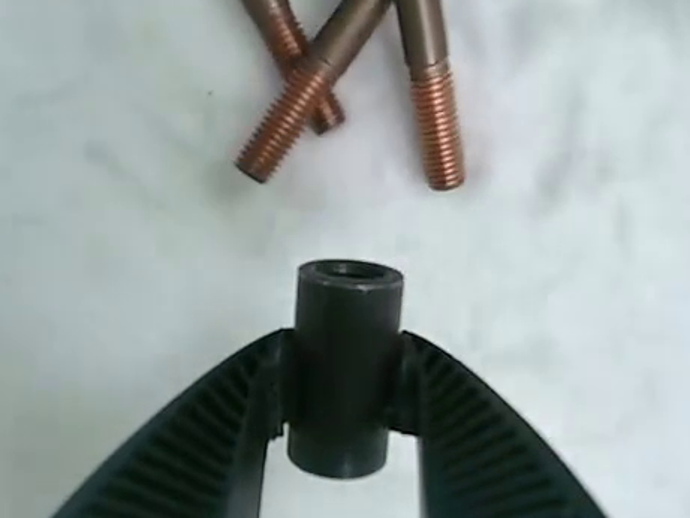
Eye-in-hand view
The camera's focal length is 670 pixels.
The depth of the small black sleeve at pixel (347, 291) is 12 cm.
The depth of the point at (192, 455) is 10 cm.
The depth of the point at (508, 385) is 17 cm.
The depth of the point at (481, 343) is 17 cm.
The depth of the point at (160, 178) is 17 cm.
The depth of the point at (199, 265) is 17 cm.
